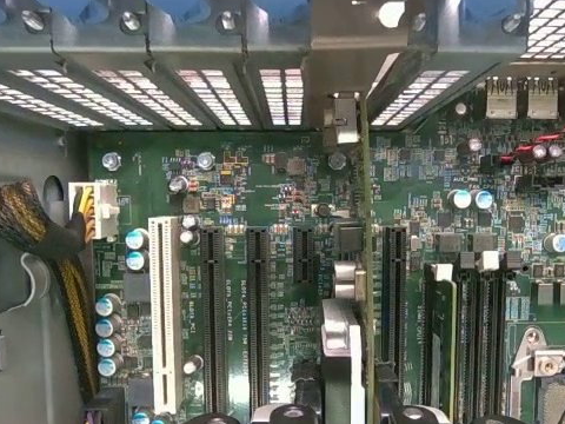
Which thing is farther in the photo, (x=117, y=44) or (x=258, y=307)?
(x=258, y=307)

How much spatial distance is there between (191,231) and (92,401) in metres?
0.086

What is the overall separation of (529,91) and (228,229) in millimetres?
143

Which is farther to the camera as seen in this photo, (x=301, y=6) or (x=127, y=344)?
(x=127, y=344)

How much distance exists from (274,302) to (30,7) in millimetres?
147

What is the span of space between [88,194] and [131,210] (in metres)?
0.027

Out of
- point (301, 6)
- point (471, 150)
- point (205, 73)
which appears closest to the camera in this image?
point (301, 6)

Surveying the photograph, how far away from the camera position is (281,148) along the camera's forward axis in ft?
0.692

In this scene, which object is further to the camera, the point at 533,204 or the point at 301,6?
the point at 533,204

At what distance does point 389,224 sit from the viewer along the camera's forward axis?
210 mm

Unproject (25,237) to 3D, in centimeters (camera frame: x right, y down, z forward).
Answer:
(-7.8, 0.8, 14.6)

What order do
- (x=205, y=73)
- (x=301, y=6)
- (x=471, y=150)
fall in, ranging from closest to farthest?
(x=301, y=6) → (x=205, y=73) → (x=471, y=150)

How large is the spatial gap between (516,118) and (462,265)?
0.219 ft

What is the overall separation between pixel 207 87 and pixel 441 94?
0.070 meters

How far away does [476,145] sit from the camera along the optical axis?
0.645 feet

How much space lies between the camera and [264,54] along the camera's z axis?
0.106m

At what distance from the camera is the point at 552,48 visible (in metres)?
0.160

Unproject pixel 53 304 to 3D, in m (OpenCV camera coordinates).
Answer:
(-0.093, 0.038, 0.193)

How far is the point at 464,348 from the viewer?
0.682ft

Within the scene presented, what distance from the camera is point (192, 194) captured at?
21.2cm

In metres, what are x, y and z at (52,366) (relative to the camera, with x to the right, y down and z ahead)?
(-0.094, 0.063, 0.190)

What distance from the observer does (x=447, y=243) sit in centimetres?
20.5

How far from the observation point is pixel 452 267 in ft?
0.644
